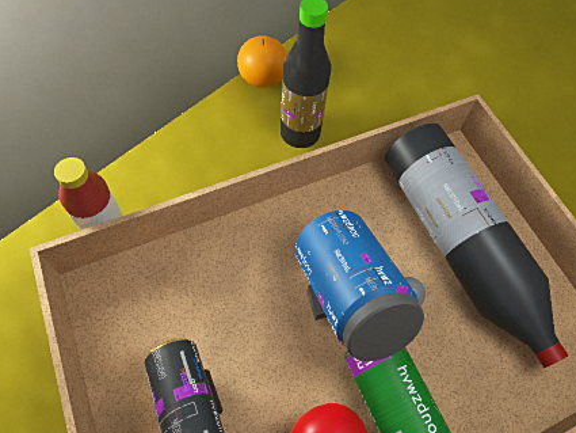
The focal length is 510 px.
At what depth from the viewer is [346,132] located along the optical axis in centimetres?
74.9

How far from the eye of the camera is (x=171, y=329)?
0.608m

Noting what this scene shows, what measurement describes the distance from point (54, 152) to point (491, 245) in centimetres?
85.5

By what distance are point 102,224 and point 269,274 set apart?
0.673 feet

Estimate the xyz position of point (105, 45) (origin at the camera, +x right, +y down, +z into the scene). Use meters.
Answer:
(-0.340, -0.318, 0.939)

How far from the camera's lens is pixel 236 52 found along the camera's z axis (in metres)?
1.257

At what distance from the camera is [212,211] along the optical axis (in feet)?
2.143

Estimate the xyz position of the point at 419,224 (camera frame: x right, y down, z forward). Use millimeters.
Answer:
(177, 11, 682)

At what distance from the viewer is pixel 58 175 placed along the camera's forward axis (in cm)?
52.5

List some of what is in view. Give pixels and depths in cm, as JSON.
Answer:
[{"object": "bottle", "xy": [305, 78], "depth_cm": 60.4}, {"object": "jar", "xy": [358, 287], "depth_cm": 48.8}, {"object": "can", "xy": [400, 406], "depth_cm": 51.9}]

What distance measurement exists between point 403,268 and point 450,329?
0.301 feet

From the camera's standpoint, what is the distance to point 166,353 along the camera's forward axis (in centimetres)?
50.8

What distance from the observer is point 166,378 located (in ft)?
1.623

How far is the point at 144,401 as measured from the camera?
1.879 ft
